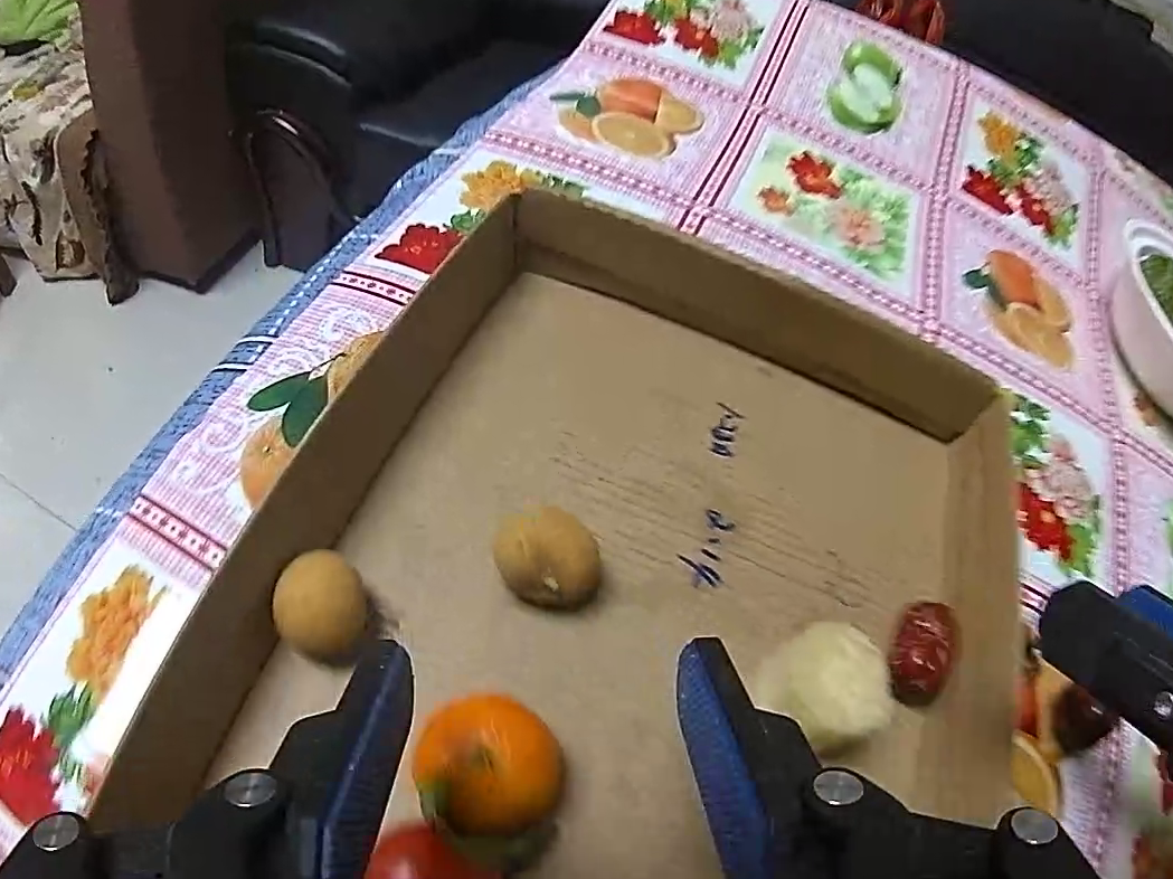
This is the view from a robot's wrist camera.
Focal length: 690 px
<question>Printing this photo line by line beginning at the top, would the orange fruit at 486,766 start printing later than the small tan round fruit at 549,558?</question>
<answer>Yes.</answer>
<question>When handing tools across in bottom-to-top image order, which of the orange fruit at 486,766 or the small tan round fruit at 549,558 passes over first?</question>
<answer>The orange fruit.</answer>
